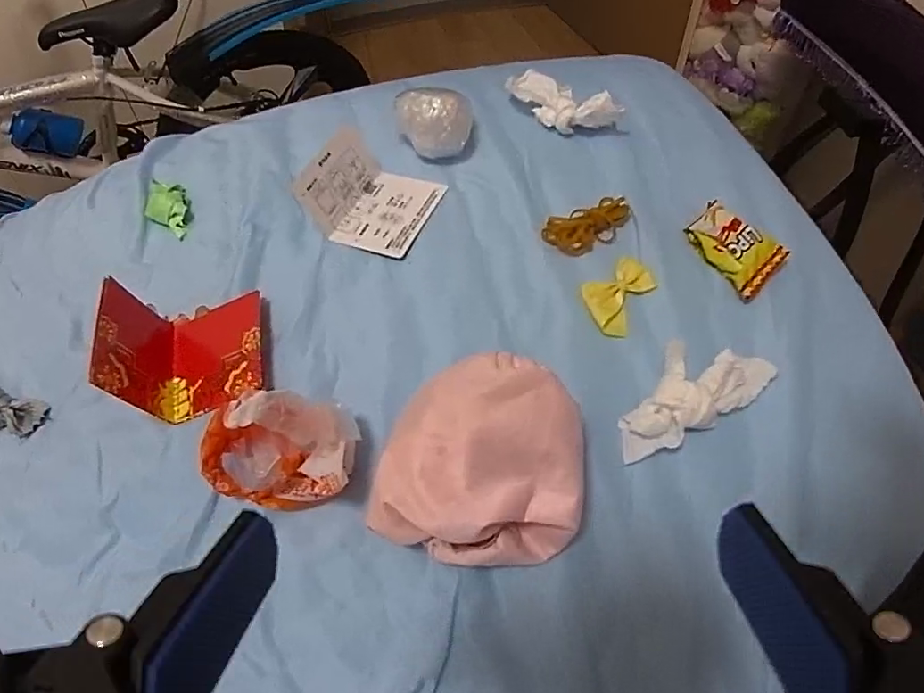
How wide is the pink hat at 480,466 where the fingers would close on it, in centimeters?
10.8 centimeters.
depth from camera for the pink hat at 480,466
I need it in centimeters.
28.1 centimeters.
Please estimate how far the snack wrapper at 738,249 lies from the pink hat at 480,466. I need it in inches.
10.4 inches.
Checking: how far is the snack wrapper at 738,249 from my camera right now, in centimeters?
38.9 centimeters.
